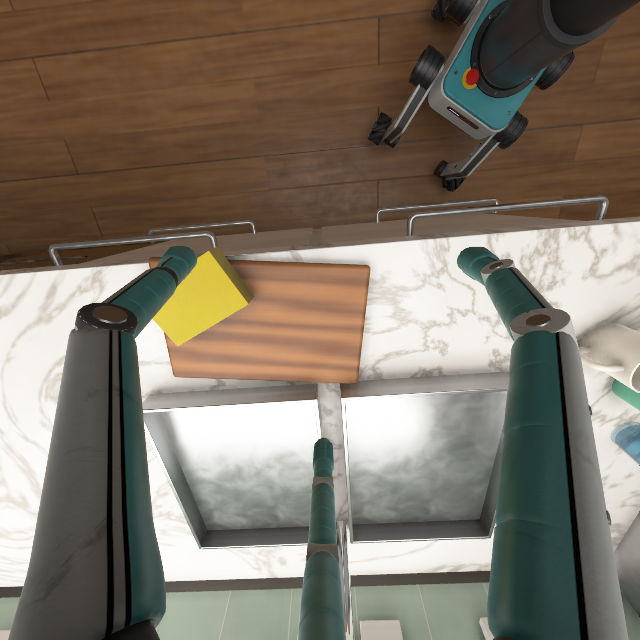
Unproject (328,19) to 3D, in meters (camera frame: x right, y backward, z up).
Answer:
(0.031, -0.964, 1.079)

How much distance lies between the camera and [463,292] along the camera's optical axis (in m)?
0.435

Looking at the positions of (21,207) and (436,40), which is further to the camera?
(21,207)

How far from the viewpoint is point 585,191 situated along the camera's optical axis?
118.0cm

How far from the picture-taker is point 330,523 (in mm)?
138

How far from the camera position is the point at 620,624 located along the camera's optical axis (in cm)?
3.3

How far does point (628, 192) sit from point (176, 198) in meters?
2.001

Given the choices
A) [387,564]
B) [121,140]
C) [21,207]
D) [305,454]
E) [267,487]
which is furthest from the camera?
[21,207]

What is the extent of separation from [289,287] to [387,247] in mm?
162

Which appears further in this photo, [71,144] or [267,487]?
[71,144]

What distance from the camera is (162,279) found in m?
0.113

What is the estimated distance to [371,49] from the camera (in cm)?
99.6

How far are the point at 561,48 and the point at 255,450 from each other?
3.341ft

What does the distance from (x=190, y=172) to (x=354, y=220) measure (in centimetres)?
74.6

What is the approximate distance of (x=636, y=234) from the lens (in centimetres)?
39.7

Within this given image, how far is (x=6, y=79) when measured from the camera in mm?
1041

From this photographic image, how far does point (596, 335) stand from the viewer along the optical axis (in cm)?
44.5

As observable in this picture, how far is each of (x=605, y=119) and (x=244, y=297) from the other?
1623 mm

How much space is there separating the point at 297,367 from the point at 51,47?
1.553 metres

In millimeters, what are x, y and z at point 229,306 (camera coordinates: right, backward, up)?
(-133, -394, 20)

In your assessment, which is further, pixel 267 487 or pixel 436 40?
pixel 436 40

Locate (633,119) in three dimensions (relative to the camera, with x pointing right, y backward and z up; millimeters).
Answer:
(1255, -1075, 803)

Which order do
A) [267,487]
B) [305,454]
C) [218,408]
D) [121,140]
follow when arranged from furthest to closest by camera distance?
[121,140] → [267,487] → [305,454] → [218,408]
